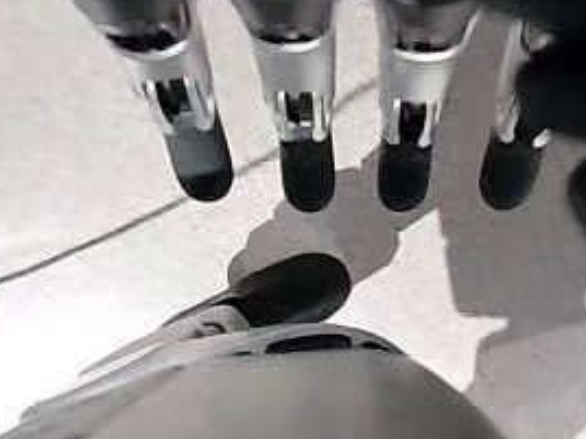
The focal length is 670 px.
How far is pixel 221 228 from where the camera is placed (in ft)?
2.154

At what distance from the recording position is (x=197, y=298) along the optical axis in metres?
0.644

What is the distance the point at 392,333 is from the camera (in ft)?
2.163

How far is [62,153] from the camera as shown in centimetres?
65.3

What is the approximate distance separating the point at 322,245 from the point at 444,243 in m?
0.122

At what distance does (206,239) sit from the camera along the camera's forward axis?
653 millimetres

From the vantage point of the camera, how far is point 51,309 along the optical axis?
0.623 m

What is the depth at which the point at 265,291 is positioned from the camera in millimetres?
634

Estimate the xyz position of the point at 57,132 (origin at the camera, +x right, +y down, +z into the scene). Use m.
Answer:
(-0.206, -0.070, 0.656)

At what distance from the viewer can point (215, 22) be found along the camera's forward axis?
70.0cm

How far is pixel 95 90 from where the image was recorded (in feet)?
2.181

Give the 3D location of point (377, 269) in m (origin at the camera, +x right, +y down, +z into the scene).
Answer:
(0.083, 0.048, 0.666)

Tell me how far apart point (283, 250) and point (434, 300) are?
0.517 feet

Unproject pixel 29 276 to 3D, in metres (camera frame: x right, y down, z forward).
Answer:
(-0.232, 0.054, 0.625)
